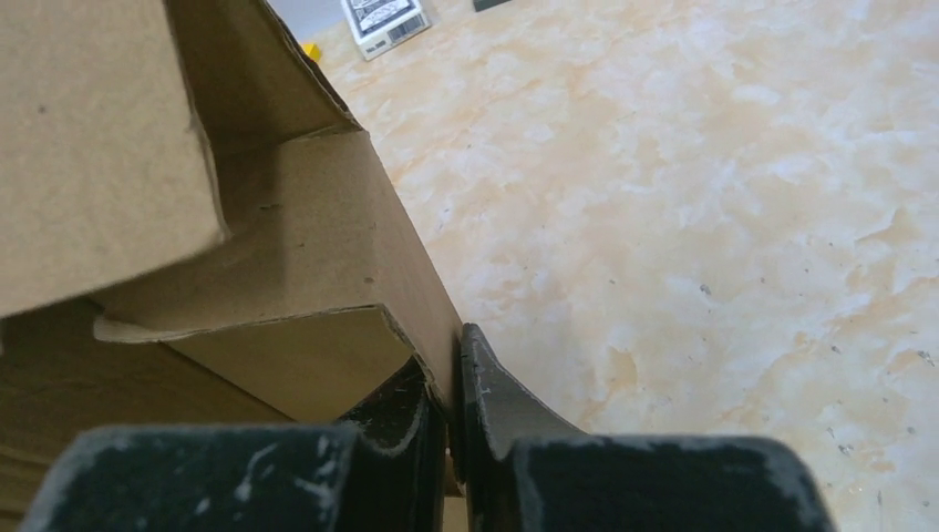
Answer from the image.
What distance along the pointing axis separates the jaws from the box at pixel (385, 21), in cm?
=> Approx. 35.6 cm
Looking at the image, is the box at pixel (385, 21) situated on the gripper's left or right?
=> Left
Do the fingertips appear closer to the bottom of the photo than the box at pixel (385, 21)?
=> Yes
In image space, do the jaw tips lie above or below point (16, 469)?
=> Above
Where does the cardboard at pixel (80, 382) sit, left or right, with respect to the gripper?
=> Left
